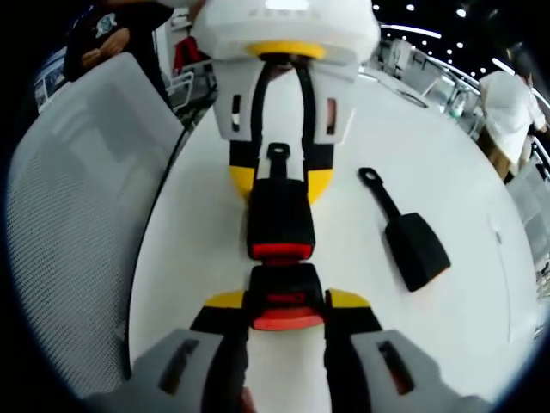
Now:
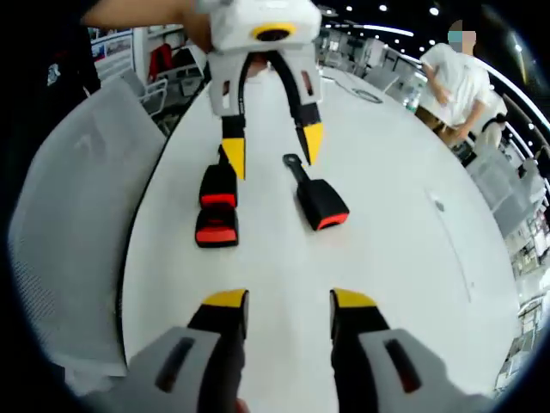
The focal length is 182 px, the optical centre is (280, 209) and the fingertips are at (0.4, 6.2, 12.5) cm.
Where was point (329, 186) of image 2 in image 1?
[426, 224]
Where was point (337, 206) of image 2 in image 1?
[440, 258]
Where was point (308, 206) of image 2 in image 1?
[407, 258]
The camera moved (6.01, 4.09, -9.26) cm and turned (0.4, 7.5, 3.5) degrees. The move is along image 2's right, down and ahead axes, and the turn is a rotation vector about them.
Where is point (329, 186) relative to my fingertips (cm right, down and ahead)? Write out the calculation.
In image 1: (426, 224)
Lens distortion: too large to triangulate
Estimated depth: about 24.7 cm
Right of the camera: about 6.8 cm
Down from the camera: about -3.3 cm
Offset = (right, down, depth) - fingertips = (6.8, -3.3, 24.7) - (0.4, 6.2, 12.5) = (6.4, -9.5, 12.2) cm
Would the fingertips close on that exact spot? no
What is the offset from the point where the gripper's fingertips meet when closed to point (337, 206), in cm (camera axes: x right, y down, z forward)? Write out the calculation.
In image 1: (440, 258)
Lens distortion: too large to triangulate
Estimated depth: about 22.5 cm
Right of the camera: about 7.2 cm
Down from the camera: about -0.5 cm
Offset = (right, down, depth) - fingertips = (7.2, -0.5, 22.5) - (0.4, 6.2, 12.5) = (6.8, -6.7, 10.0) cm
Would the fingertips close on that exact spot? no
